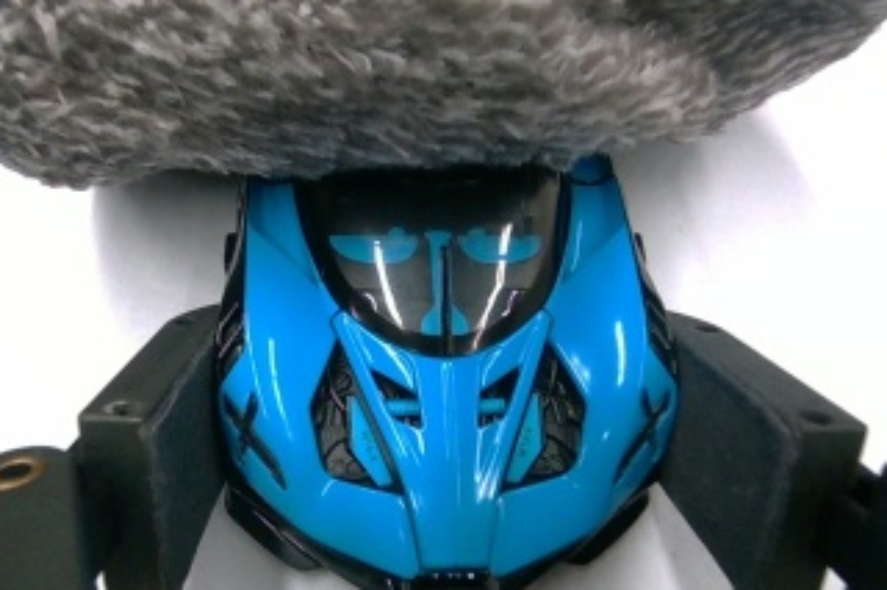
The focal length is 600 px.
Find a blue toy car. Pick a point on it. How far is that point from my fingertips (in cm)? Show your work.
Where the fingertips would meet: at (423, 334), depth ≈ 11.2 cm
Blue toy car: at (447, 394), depth ≈ 7.3 cm
Ahead = object depth - fingertip depth = 7.3 - 11.2 = -3.9 cm
Right of the fingertips ≈ 0.0 cm
Down from the fingertips ≈ 0.5 cm
Distance = √(ahead² + right² + down²) = √((-3.9)² + 0.0² + 0.5²) = 3.9 cm
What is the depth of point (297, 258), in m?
0.081
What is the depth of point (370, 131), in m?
0.072
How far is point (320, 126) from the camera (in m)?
0.073
